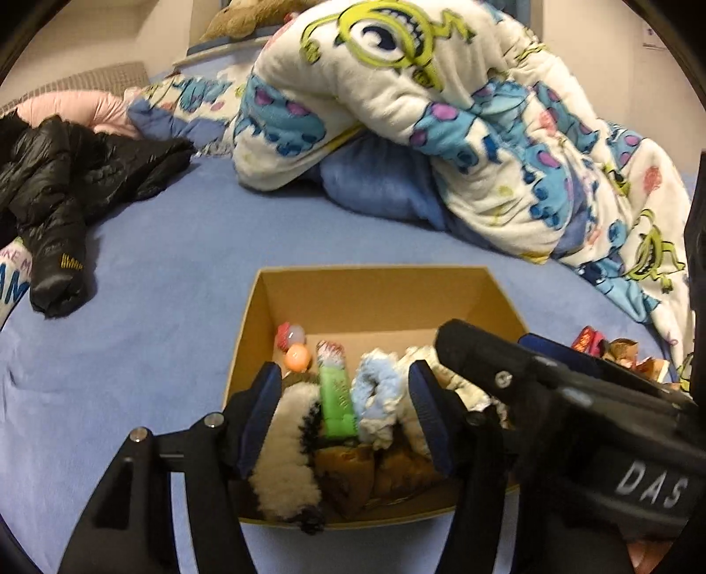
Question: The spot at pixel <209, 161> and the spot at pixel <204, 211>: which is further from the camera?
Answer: The spot at pixel <209, 161>

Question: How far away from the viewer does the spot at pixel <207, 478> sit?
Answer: 0.051 m

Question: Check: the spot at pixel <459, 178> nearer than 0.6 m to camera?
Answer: Yes

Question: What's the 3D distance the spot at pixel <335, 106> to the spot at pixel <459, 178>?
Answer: 0.214 m

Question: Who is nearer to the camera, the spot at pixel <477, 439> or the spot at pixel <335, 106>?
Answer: The spot at pixel <477, 439>

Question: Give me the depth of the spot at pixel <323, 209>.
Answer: 0.467 m

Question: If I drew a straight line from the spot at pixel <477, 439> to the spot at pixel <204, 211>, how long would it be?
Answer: 0.545 m

